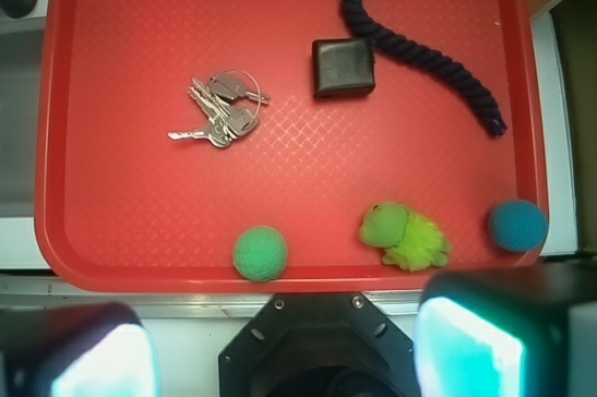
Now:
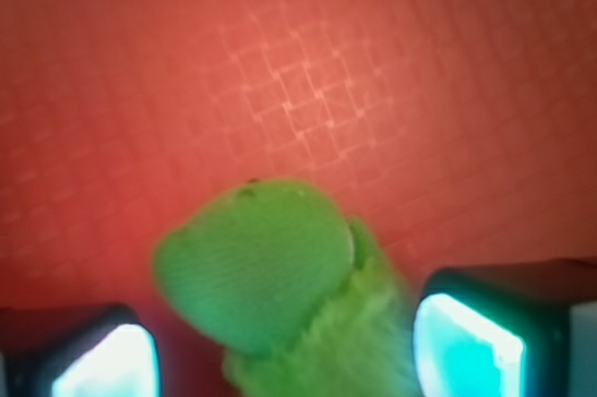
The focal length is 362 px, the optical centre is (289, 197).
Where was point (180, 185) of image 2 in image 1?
[346, 218]
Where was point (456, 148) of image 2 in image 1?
[419, 171]
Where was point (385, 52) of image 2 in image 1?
[385, 153]
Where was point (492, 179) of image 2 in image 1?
[434, 174]
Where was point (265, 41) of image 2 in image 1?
[350, 166]
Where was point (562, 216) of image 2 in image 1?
[461, 175]
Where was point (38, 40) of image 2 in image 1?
[285, 195]
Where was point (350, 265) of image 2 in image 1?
[406, 216]
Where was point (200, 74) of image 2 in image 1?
[337, 184]
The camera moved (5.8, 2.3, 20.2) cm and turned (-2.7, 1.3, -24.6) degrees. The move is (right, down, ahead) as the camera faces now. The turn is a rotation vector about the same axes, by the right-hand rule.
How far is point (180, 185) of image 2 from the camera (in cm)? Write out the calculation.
Match in image 1: (346, 218)
Lens distortion: small
Corrected for the turn = (346, 218) rotated by (2.7, -1.3, 24.6) degrees = (327, 221)
Disparity in x = 327 − 180 = 147 px
Pixels from centre = 327 − 289 = 38 px
Depth = (focal length × move right − pixels from centre × move ahead) / disparity = (362 × 5.8 − 38 × 20.2) / 147 = (2099.6 − 767.6) / 147 = 1332 / 147 = 9.1 cm
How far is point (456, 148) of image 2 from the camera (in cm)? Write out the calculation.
Match in image 1: (419, 171)
Lens distortion: small
Corrected for the turn = (419, 171) rotated by (2.7, -1.3, 24.6) degrees = (413, 209)
Disparity in y = 209 − 148 = 61 px
Pixels from centre = 209 − 197 = 12 px
Depth = (focal length × move down − pixels from centre × move ahead) / disparity = (362 × 2.3 − 12 × 20.2) / 61 = (832.6 − 242.4) / 61 = 590.2 / 61 = 9.7 cm
